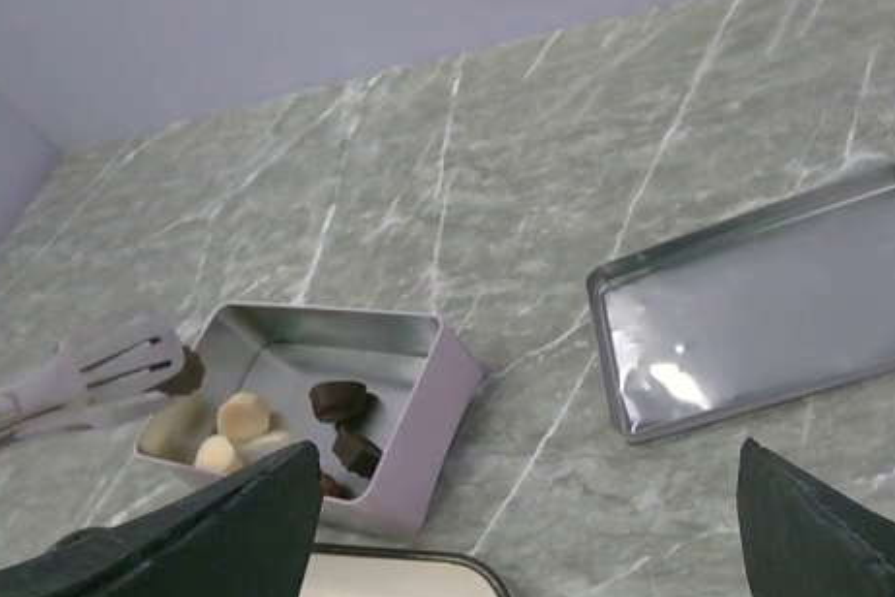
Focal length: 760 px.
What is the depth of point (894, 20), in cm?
48.7
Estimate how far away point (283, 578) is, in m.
0.13
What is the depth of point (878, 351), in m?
0.37
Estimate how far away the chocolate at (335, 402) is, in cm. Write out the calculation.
True span: about 3.5 cm
Endpoints: (310, 402), (370, 402)
Apparent span = 370 - 310 = 60 px
Depth = focal length * true span / apparent span = 760 * 3.5 / 60 = 44.3 cm
